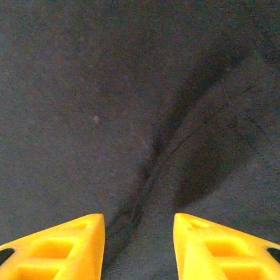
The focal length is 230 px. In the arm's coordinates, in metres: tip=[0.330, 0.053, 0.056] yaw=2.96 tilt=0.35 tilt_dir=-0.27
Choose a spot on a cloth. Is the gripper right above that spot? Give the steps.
Cloth: at (66, 116)
Spot straight below the gripper: (163, 173)
Gap right in the image ~ -0.059 m
Gap up in the image ~ 0.027 m
Image right, in the arm's axes = (cos(yaw), sin(yaw)) = (cos(2.96), sin(2.96)) = (-0.984, 0.181)
Image up, in the arm's axes = (-sin(yaw), cos(yaw)) = (-0.181, -0.984)
Move = gap right * image right + gap up * image up = -0.059 * (-0.984, 0.181) + 0.027 * (-0.181, -0.984) = (0.053, -0.037) m
Target = tip + move = (0.330, 0.053) + (0.053, -0.037) = (0.383, 0.016) m
Distance to move = sqrt(0.053**2 + (-0.037)**2) = 0.065 m
Lined up (within 0.02 m)? 0.065 >= 0.02, so no
